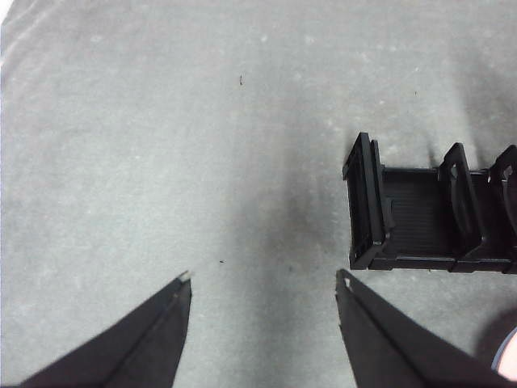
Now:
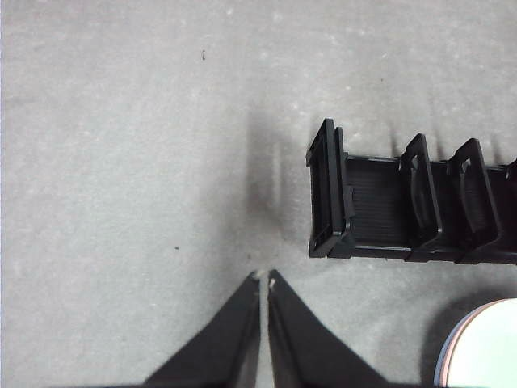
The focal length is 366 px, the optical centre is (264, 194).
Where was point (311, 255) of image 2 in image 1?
[352, 267]
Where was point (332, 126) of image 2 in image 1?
[367, 139]
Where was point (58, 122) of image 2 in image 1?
[112, 148]
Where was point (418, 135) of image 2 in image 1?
[456, 144]
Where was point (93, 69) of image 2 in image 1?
[141, 99]
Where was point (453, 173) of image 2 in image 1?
[495, 181]
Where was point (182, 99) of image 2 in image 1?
[223, 122]
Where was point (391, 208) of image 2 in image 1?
[432, 218]
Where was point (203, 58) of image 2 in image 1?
[241, 83]
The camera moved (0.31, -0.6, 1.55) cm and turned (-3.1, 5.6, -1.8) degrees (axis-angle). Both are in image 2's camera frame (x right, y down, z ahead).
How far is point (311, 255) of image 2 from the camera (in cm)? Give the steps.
Same point in image 1: (352, 267)
Lens distortion: small
Corrected for the turn = (352, 267) rotated by (3.1, -5.6, 1.8) degrees = (312, 248)
Disparity in y = 248 - 255 = -7 px, too small to triangulate
Depth by eye ≈ 37.8 cm
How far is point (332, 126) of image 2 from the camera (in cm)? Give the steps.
Same point in image 1: (367, 139)
Lens distortion: small
Corrected for the turn = (367, 139) rotated by (3.1, -5.6, 1.8) degrees = (332, 123)
Disparity in y = 123 - 126 = -3 px, too small to triangulate
Depth by eye ≈ 35.5 cm
